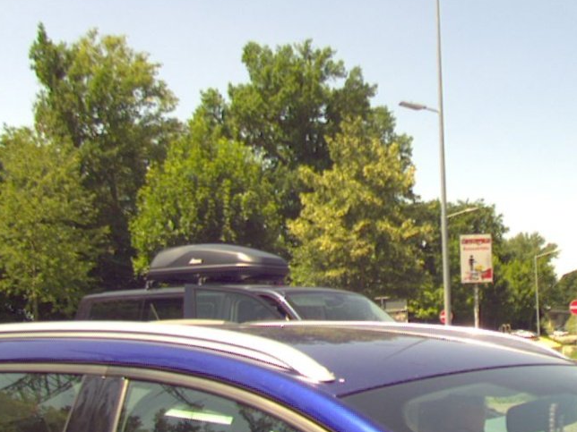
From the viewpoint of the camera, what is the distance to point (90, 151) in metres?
44.4

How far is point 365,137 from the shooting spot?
82.9ft

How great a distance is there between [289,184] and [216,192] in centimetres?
3320

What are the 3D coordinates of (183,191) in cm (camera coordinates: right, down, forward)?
(-407, -84, 3517)

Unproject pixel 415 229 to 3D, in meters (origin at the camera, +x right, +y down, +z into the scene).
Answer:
(3.42, 0.39, 24.12)

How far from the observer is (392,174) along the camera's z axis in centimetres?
2437

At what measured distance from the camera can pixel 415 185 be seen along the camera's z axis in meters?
24.3

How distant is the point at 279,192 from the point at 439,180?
43.4 meters

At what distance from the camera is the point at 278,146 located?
71.7m

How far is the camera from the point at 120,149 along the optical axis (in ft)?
173

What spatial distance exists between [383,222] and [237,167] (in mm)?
13023

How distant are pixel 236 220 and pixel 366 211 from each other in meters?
11.7

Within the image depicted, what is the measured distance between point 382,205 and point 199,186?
12.6 m

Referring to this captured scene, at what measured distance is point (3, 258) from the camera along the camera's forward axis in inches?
1219

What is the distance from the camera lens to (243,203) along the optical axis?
35196 millimetres

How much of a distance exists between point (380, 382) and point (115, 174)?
170 ft

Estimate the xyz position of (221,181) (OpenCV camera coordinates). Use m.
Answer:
(-2.64, -1.29, 36.36)

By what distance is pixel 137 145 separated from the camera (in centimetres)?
5188
